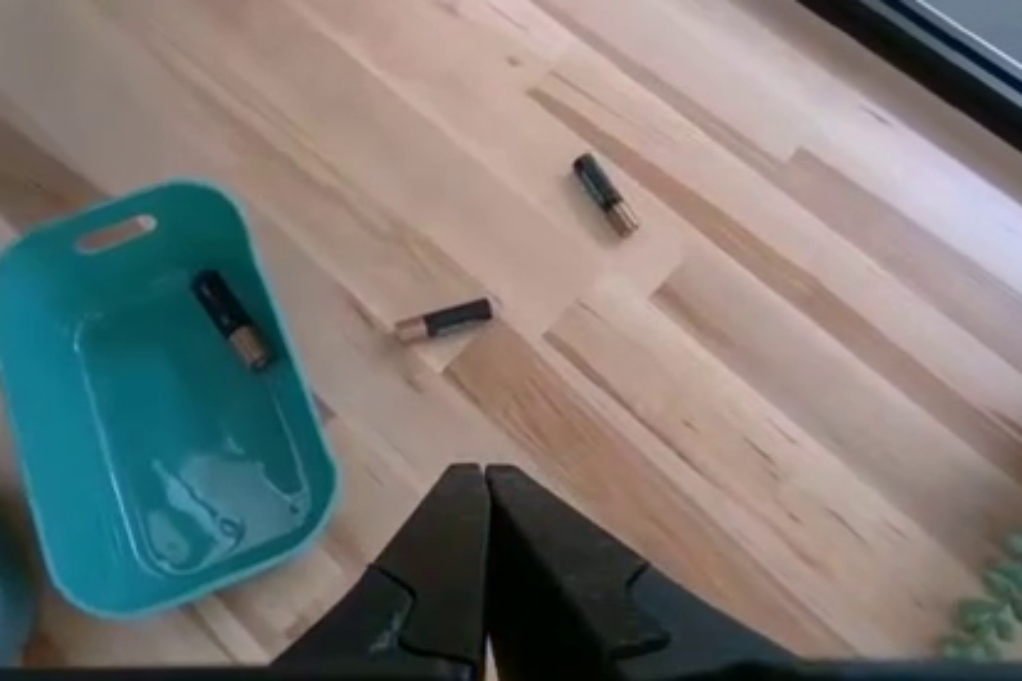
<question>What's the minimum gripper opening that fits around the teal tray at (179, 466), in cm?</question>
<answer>11.6 centimeters</answer>
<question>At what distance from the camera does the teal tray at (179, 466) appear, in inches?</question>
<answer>The teal tray at (179, 466) sits about 13.5 inches away.</answer>
